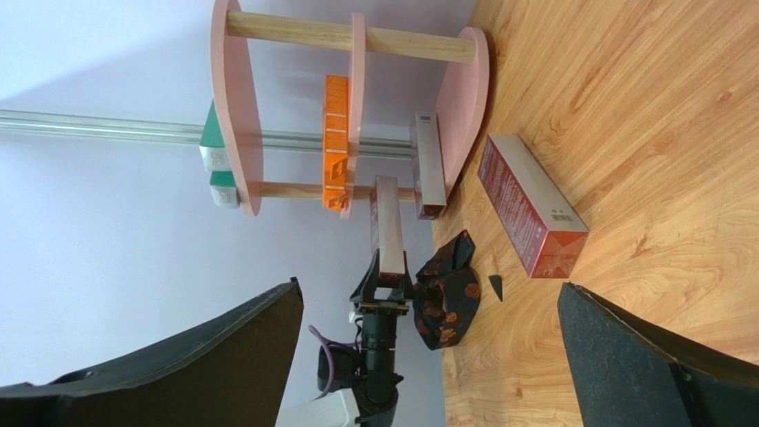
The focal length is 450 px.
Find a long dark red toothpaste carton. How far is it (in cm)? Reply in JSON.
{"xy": [546, 229], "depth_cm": 37.8}
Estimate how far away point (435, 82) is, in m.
0.849
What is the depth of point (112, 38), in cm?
72.9
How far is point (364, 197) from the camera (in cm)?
88.2
